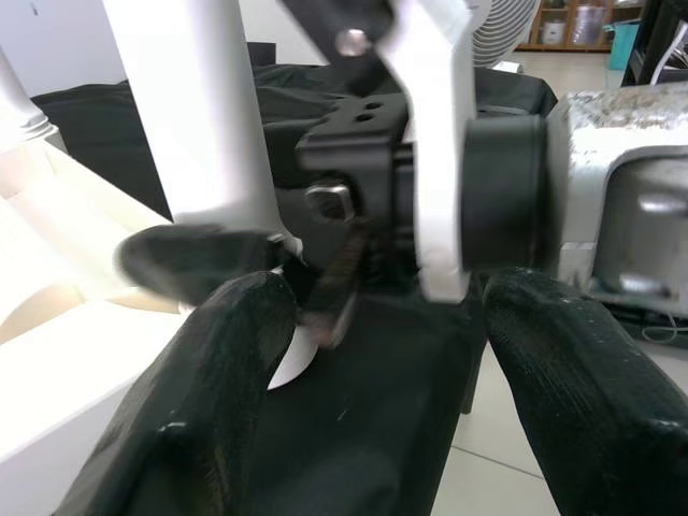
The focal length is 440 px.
Of the two, pixel (640, 153) and pixel (617, 339), the farther is pixel (640, 153).
The distance from the camera to pixel (259, 326) comes out to 0.080 m.
Going straight from pixel (617, 339) to pixel (361, 56) covers 0.078 m.
Seen from the camera, pixel (323, 25) lies at a depth of 0.096 m.
From the lens, pixel (361, 56) is about 0.100 m away.
In terms of distance to the camera, between pixel (626, 385) and pixel (428, 99) the larger belongs to pixel (428, 99).
Taking depth into account, pixel (428, 99) and pixel (640, 153) are 0.044 m apart.
